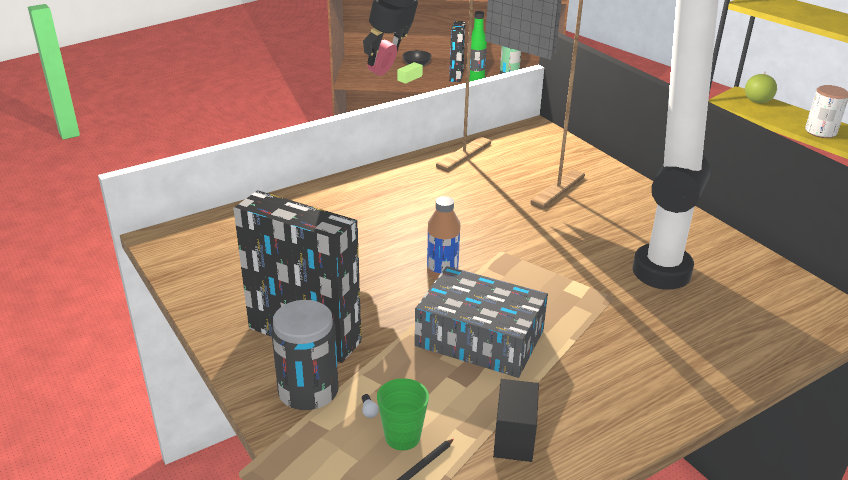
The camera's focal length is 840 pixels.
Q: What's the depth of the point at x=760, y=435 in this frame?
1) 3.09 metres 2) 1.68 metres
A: 2
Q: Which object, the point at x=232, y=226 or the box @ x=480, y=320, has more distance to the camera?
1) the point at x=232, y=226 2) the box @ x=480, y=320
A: 1
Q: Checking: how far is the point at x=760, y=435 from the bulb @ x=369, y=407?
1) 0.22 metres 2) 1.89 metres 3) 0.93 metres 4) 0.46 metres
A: 3
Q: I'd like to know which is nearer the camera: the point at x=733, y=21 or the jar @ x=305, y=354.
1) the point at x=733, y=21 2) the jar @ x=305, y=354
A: 2
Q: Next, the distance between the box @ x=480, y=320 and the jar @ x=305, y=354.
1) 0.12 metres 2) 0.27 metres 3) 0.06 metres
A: 2
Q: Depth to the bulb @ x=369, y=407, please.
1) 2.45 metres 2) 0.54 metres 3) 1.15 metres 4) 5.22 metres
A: 3
